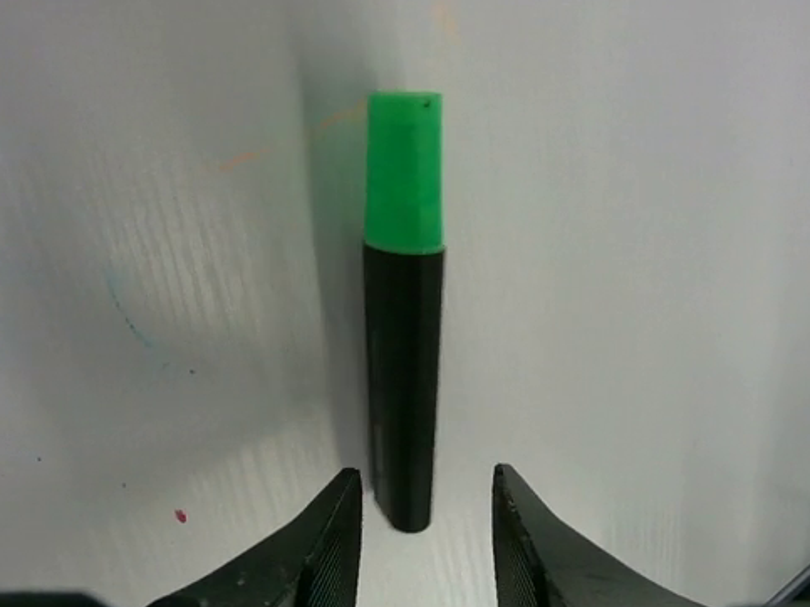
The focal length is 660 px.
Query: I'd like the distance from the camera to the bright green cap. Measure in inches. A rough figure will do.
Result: 6 inches
